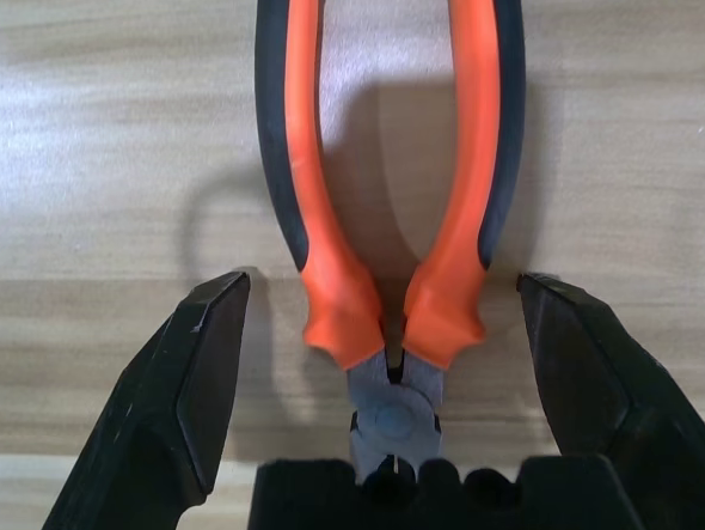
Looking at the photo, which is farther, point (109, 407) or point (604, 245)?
point (604, 245)

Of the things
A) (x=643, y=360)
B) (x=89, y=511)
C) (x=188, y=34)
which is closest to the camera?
(x=89, y=511)

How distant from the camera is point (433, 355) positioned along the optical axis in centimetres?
11.2

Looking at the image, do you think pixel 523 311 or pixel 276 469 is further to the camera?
pixel 523 311

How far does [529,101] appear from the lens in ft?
0.375

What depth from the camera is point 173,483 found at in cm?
8.1

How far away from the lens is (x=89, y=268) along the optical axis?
0.419 ft

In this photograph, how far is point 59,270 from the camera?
0.129 meters

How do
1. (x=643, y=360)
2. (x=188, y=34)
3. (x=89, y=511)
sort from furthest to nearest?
(x=188, y=34) > (x=643, y=360) > (x=89, y=511)

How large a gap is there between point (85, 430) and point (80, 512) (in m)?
0.092

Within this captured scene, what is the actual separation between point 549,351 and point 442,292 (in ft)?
0.089

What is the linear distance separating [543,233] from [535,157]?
1.9cm

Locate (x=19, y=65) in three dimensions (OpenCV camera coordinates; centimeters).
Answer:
(-8.7, -5.2, 12.1)

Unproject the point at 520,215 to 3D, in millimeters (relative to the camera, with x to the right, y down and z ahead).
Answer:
(43, -13, 120)

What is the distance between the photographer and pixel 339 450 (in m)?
0.135

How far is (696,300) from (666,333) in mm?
11

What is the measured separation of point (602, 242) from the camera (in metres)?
0.119

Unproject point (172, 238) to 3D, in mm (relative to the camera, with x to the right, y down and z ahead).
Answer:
(-48, -7, 124)

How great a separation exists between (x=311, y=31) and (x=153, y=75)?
0.143 feet

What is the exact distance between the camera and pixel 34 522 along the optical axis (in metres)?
0.148

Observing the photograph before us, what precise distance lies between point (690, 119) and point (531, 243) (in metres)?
0.046

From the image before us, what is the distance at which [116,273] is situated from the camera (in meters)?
0.127
